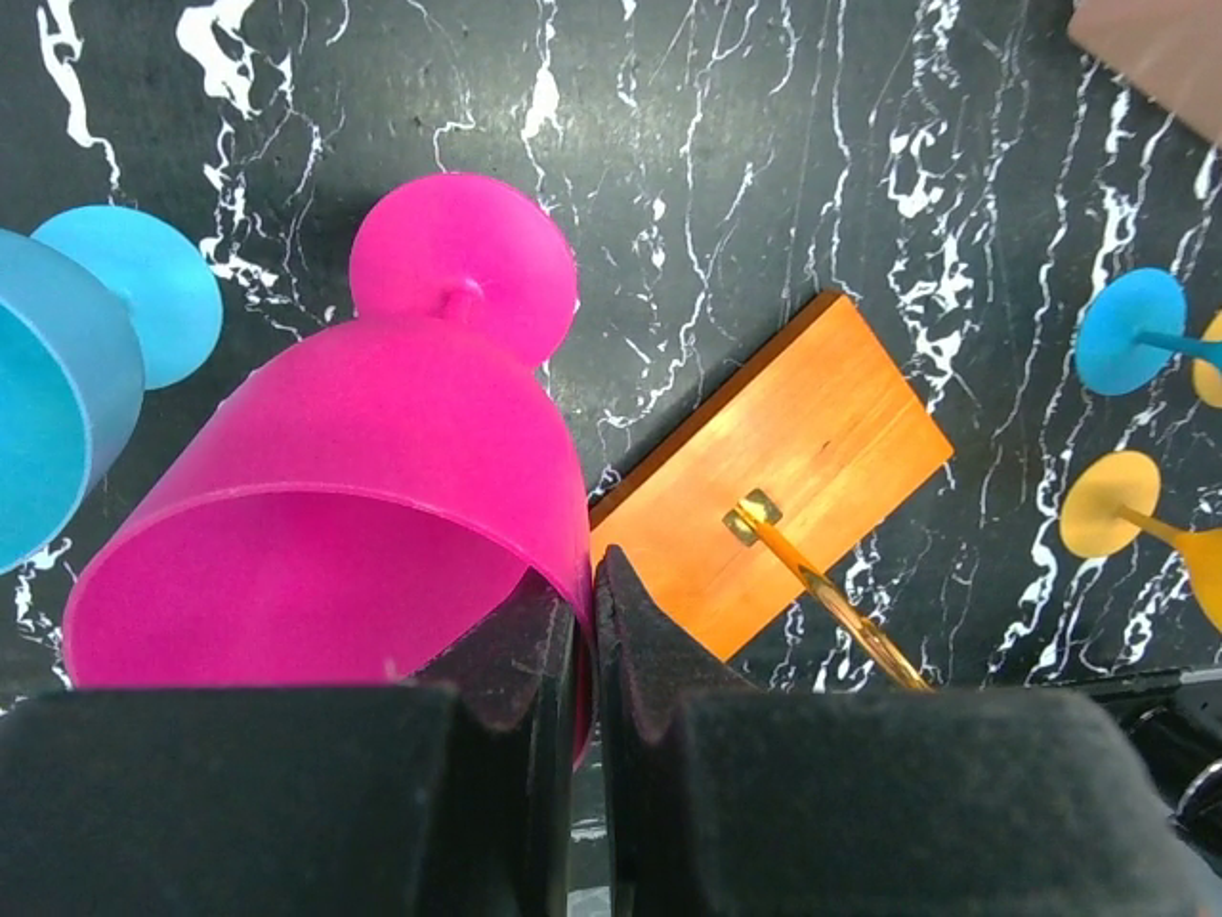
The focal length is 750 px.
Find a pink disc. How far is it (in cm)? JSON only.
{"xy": [461, 249], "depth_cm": 23.8}
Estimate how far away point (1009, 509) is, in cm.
45.8
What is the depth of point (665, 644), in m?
0.092
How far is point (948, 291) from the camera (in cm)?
39.3
